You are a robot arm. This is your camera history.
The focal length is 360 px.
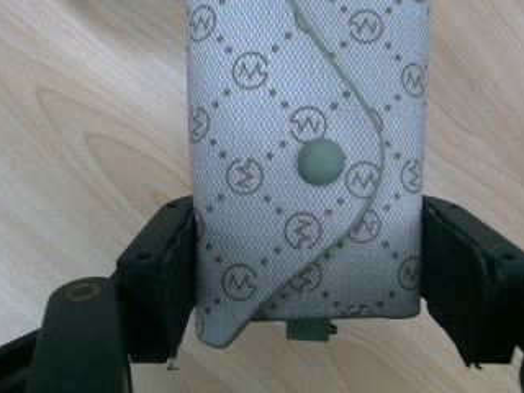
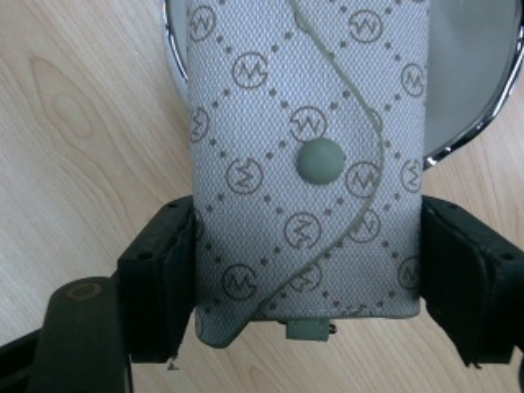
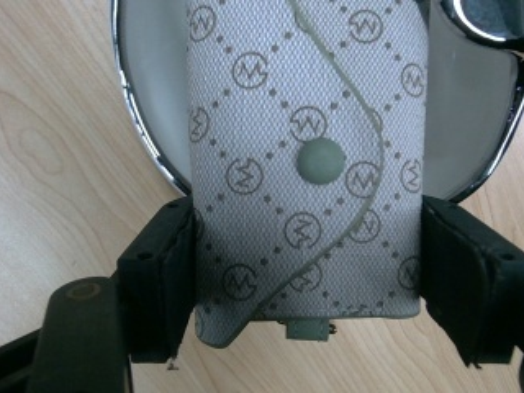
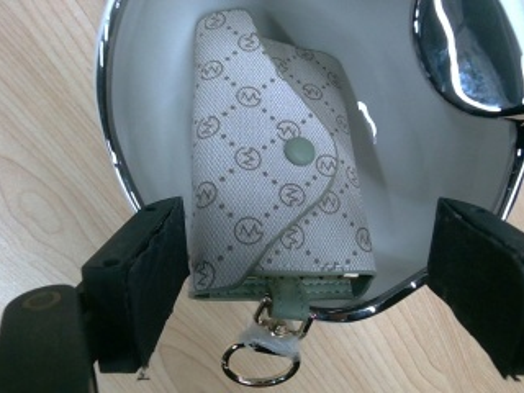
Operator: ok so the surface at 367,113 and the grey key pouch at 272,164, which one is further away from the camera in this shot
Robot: the surface at 367,113
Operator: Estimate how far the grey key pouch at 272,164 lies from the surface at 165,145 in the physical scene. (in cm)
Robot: 4.3 centimeters
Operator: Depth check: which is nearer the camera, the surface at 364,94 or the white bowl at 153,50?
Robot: the white bowl at 153,50
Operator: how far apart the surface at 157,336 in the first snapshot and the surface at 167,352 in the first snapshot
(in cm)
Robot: 0.4 centimeters
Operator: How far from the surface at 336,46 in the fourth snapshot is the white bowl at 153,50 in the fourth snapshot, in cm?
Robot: 7.5 centimeters
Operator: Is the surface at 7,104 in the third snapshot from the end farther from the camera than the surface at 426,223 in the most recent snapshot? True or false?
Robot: true
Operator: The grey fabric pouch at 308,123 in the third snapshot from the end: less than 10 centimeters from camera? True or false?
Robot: true
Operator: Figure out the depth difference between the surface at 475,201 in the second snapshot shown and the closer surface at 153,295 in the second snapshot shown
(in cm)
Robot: 18.3 centimeters
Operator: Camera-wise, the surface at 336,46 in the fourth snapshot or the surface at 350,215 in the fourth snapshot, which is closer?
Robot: the surface at 350,215 in the fourth snapshot
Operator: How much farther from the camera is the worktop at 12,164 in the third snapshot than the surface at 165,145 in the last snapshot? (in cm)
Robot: 4.3 centimeters
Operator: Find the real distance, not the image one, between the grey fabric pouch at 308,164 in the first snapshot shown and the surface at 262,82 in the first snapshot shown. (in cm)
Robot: 2.1 centimeters
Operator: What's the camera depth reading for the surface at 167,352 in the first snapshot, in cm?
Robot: 7.3 centimeters
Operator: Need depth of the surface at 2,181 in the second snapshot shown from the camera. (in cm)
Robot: 18.6 centimeters
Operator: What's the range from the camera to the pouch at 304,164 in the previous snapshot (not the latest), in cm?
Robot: 8.1 centimeters
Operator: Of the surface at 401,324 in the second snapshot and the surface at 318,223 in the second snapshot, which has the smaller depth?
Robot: the surface at 318,223 in the second snapshot
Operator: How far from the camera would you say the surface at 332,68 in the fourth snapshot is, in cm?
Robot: 15.4 centimeters
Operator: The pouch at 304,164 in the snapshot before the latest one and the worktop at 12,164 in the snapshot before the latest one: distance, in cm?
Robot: 16.2 centimeters
